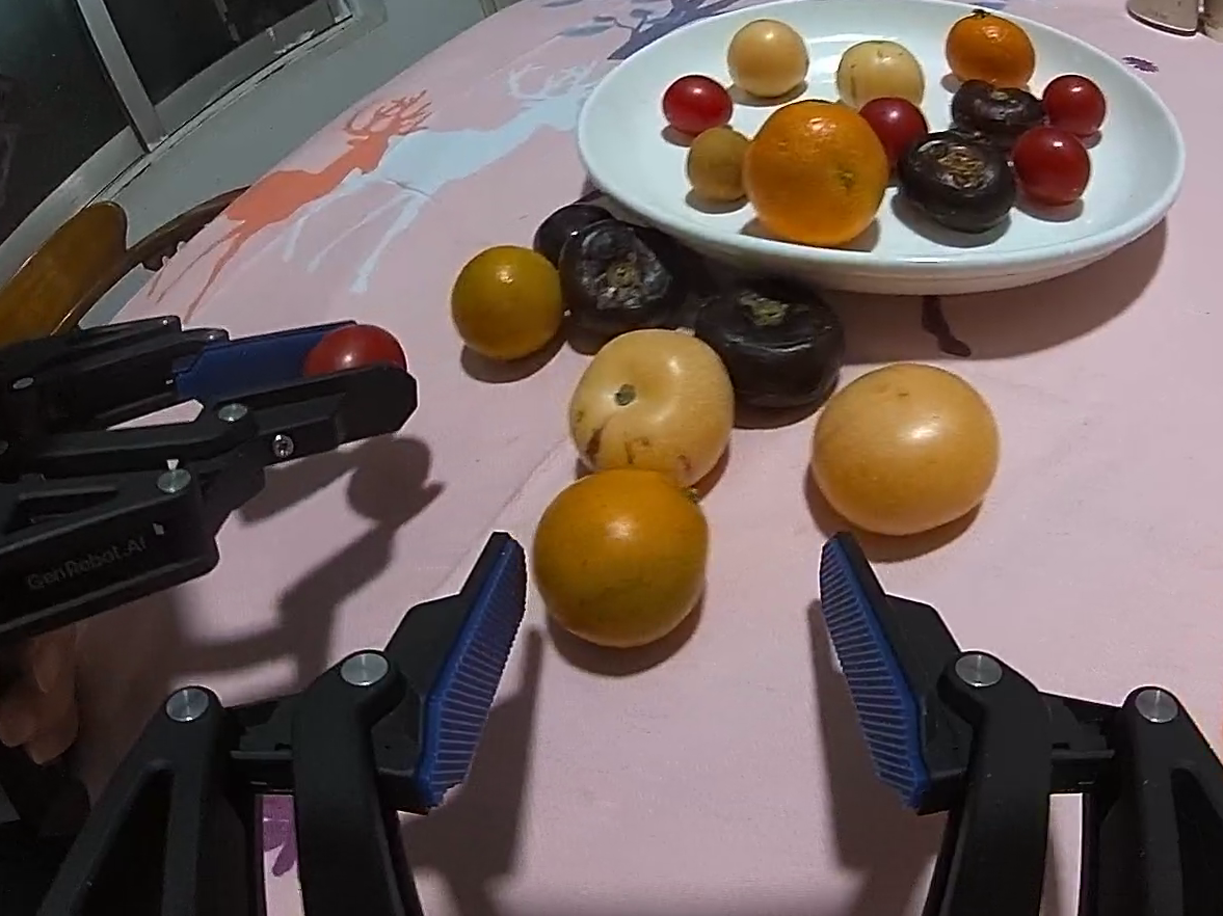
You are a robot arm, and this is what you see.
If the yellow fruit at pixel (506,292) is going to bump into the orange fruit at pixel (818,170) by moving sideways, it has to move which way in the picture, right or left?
right
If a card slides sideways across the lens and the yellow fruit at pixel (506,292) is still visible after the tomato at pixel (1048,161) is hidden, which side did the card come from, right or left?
right
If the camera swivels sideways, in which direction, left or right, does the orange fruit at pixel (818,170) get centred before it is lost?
right
